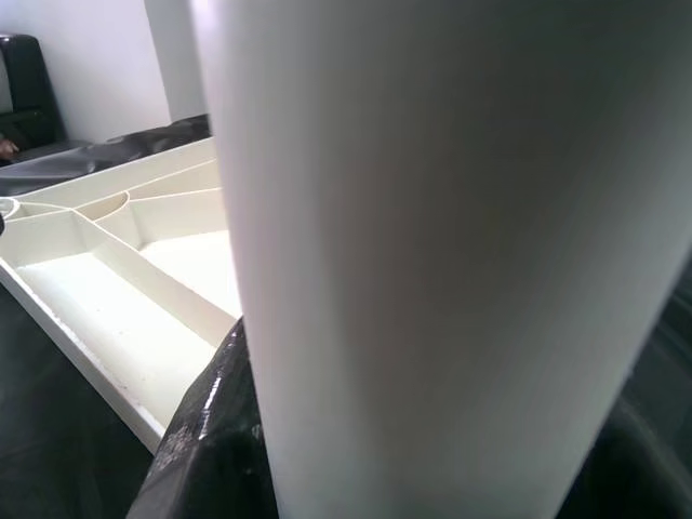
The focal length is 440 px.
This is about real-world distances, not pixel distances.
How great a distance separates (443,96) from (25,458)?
0.178 m

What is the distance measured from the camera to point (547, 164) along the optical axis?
0.044 m

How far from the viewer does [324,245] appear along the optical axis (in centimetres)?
4.8

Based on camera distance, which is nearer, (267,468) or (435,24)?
(435,24)

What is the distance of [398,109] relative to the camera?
4.2 cm

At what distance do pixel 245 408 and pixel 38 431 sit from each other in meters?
0.142

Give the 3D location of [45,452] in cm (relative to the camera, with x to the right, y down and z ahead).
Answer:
(-10.2, 6.9, 14.9)

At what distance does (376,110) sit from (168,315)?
197mm

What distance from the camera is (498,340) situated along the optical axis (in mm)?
53

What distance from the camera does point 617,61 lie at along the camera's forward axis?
1.57 inches

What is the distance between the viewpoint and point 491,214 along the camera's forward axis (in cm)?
4.6

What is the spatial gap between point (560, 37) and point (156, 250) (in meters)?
0.264

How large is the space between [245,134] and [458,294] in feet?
0.097

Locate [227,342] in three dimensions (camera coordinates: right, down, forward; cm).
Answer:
(-1.9, 1.5, 7.0)

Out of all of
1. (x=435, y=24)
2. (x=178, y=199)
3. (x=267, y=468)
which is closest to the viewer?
(x=435, y=24)

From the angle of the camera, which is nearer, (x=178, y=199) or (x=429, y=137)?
(x=429, y=137)

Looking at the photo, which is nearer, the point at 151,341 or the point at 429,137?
the point at 429,137

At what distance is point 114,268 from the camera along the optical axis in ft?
0.804

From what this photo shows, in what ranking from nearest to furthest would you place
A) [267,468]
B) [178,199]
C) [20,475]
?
1. [267,468]
2. [20,475]
3. [178,199]

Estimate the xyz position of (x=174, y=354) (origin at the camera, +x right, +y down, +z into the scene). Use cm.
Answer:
(-7.4, 4.4, 18.8)

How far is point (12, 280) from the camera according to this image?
207mm

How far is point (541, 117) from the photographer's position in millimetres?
42
